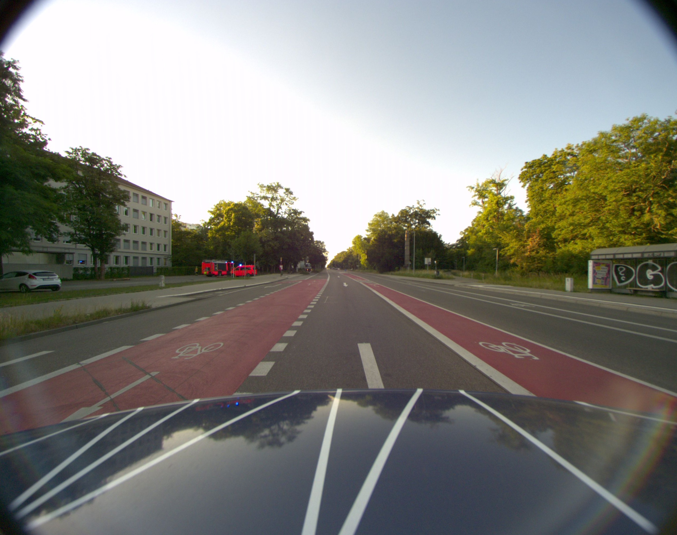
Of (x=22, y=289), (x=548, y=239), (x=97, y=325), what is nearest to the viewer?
(x=97, y=325)

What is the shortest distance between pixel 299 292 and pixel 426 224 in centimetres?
6713

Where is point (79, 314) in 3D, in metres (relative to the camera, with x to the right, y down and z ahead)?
(-8.08, 1.36, 7.37)

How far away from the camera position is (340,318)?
7.89 metres

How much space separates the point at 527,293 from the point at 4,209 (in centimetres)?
3182

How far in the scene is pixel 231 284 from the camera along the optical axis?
23.1 m

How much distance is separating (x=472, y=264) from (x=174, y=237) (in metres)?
81.3

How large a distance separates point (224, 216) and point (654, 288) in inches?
2976

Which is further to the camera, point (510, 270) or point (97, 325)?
point (510, 270)

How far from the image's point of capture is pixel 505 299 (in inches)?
527

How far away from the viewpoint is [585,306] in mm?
11324

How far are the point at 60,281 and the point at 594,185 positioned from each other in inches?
1933

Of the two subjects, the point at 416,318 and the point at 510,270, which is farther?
the point at 510,270

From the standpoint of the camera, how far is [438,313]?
8867 millimetres

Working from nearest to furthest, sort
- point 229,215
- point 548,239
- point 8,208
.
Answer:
1. point 8,208
2. point 548,239
3. point 229,215

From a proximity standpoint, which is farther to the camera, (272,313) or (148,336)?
(272,313)

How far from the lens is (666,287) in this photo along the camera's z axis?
518 inches

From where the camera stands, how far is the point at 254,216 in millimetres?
60274

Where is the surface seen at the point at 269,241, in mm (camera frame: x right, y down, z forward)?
(-15335, -6354, 52136)

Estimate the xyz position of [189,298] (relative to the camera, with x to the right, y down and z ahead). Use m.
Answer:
(-8.57, 1.64, 13.52)

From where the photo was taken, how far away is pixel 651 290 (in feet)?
45.2

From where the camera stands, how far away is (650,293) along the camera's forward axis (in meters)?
13.8

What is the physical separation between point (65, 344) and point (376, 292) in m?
13.4
